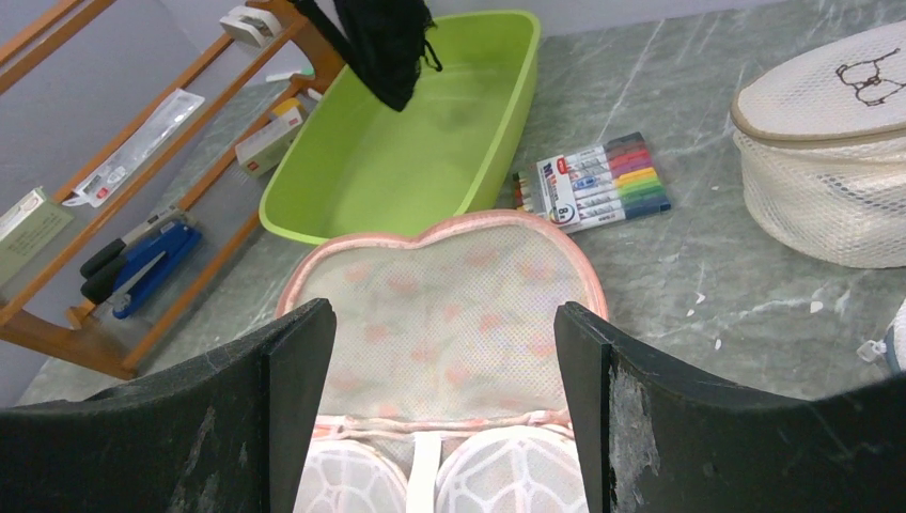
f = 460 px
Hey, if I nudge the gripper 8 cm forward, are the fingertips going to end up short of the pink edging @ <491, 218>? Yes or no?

Yes

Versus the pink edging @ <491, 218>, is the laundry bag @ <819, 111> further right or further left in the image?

Right

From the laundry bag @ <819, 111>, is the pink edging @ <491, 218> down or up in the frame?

Down

